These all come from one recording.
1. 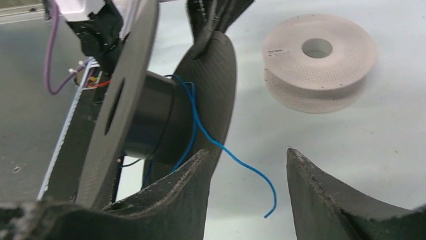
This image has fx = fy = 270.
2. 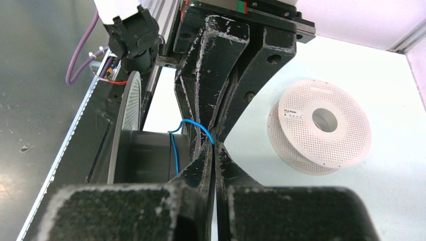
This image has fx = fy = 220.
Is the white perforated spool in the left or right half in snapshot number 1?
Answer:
right
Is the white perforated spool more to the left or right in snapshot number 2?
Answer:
right
